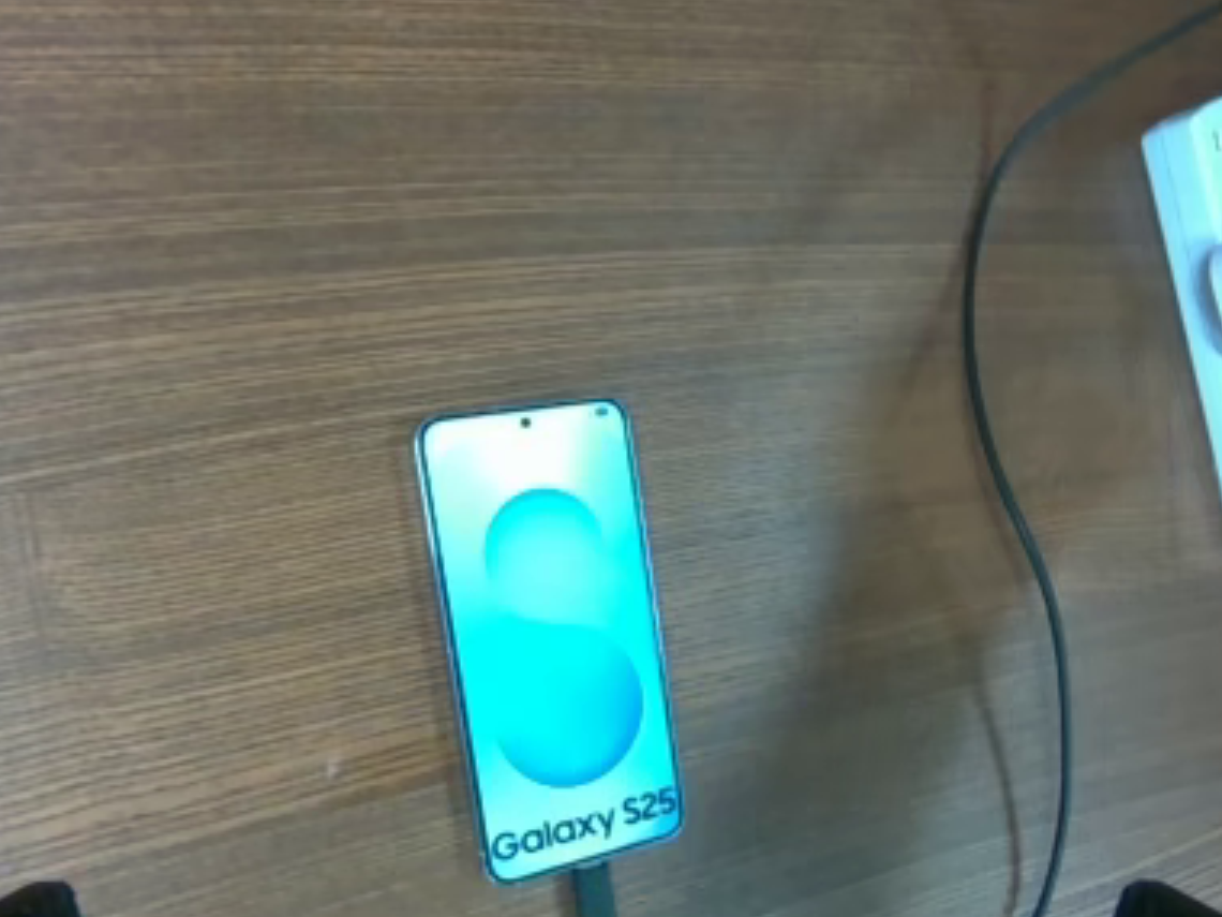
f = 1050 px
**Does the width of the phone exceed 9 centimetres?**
nope

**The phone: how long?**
~14.3 centimetres

